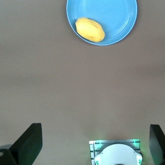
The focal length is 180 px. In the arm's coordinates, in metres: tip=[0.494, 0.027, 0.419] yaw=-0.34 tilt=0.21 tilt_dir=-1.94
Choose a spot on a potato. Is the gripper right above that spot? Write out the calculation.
Potato: at (90, 29)
Spot straight below the gripper: (105, 38)
Error right in the image ~ -0.040 m
Error up in the image ~ 0.032 m
Image right, in the arm's axes = (cos(yaw), sin(yaw)) = (cos(-0.34), sin(-0.34)) = (0.943, -0.333)
Image up, in the arm's axes = (-sin(yaw), cos(yaw)) = (0.333, 0.943)
Move = error right * image right + error up * image up = -0.040 * (0.943, -0.333) + 0.032 * (0.333, 0.943) = (-0.027, 0.043) m
New position = tip + move = (0.494, 0.027) + (-0.027, 0.043) = (0.467, 0.070) m
Distance to move = sqrt((-0.027)**2 + 0.043**2) = 0.051 m
Lined up (within 0.02 m)? 0.051 >= 0.02, so no
